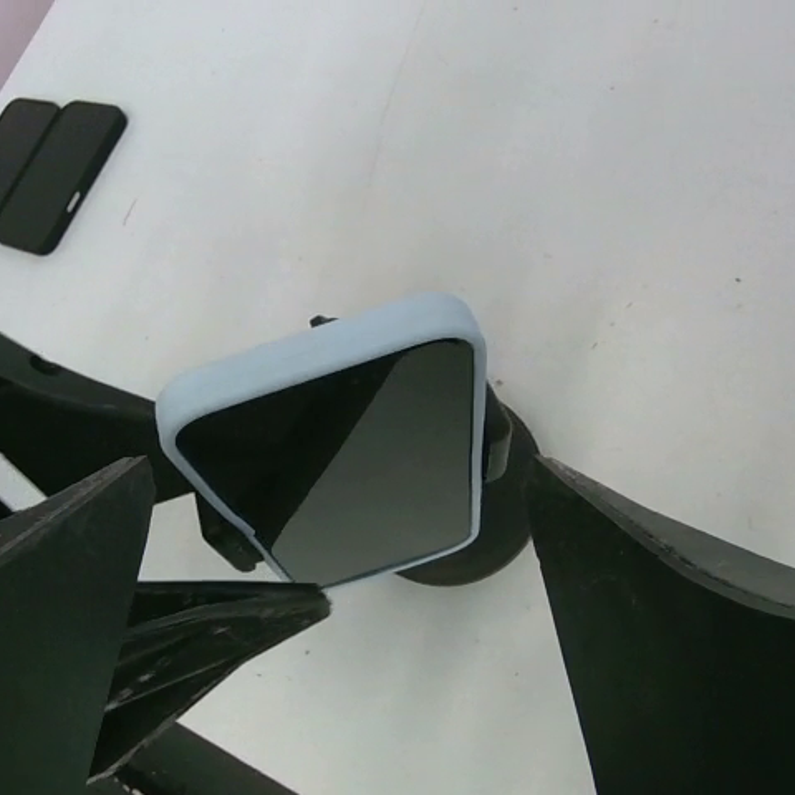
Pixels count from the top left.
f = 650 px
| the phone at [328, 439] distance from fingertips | 1.1 in. |
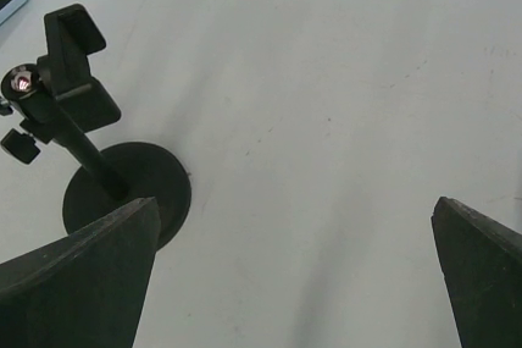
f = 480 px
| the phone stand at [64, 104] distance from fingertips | 6.9 in. |
